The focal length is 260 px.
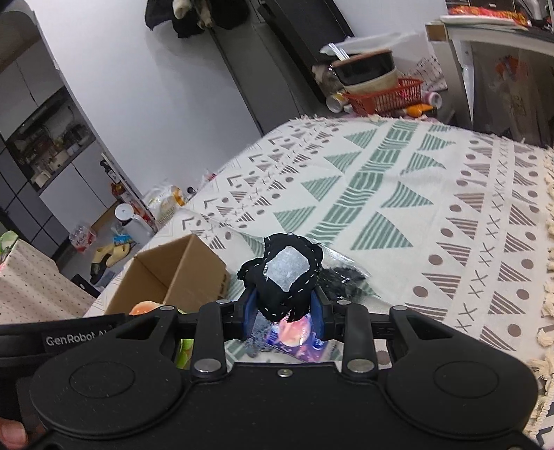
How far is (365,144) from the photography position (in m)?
0.507

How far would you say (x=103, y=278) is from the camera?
1.488 m

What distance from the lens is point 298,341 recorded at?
0.250m

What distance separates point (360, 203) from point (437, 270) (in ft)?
0.552

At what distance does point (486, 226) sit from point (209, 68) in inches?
66.35

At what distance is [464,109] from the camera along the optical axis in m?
0.505

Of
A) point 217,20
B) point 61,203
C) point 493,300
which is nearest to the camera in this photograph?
point 493,300

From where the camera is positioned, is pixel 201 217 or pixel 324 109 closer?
pixel 201 217

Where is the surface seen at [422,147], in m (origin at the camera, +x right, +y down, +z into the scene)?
(0.272, -0.147, 0.418)

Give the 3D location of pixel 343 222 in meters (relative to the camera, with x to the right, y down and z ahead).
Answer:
(0.098, -0.004, 0.380)

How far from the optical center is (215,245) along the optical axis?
18.82 inches

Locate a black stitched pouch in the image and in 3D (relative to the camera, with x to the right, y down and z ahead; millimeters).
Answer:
(284, 273), at (4, 25, 134)

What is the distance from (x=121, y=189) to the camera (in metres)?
1.780

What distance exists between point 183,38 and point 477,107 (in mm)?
1570

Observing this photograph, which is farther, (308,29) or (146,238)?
(146,238)

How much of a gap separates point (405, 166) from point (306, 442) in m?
0.449

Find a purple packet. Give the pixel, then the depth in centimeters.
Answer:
[302, 341], 24.9 centimeters

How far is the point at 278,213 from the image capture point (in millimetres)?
471

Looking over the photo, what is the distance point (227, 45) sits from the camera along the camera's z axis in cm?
134.3
